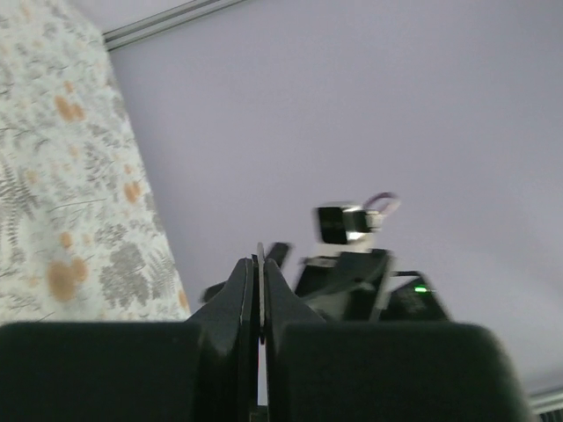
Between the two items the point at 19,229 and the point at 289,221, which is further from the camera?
the point at 289,221

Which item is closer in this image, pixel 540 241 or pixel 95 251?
pixel 95 251

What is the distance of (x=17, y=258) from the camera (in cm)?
35.0

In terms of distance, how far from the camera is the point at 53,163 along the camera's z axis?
0.46m

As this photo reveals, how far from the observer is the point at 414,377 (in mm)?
32

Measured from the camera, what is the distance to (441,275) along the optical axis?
82.6cm

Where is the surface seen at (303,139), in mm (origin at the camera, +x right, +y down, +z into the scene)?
(46, -157, 834)

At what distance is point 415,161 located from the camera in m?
0.82

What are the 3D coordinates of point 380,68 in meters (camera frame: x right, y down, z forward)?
(0.211, -0.306, 0.821)

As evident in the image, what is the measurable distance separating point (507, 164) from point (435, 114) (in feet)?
0.60

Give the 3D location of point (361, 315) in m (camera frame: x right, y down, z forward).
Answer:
(0.065, 0.085, 0.309)

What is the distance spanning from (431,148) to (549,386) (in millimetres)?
571

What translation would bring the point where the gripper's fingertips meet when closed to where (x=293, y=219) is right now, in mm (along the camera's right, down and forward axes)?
(34, -2, 691)

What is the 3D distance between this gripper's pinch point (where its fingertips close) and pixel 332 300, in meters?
0.16

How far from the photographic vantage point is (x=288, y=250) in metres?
0.40

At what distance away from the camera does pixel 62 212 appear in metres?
0.45

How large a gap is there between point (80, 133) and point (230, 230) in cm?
37.9

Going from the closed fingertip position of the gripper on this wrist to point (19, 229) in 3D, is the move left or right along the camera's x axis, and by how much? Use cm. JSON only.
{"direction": "left", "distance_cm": 25.5}

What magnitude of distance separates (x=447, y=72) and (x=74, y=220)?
30.21 inches

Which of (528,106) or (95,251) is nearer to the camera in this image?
(95,251)

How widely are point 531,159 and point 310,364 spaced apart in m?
0.94

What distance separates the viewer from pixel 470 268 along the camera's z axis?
82.2 cm

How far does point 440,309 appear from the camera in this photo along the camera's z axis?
36.4 cm

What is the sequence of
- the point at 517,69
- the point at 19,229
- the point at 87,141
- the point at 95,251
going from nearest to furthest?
1. the point at 19,229
2. the point at 95,251
3. the point at 87,141
4. the point at 517,69

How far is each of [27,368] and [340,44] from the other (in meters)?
0.89

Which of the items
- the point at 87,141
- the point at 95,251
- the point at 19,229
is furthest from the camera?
the point at 87,141

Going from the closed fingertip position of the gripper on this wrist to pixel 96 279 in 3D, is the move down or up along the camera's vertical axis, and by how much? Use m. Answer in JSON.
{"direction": "down", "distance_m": 0.067}
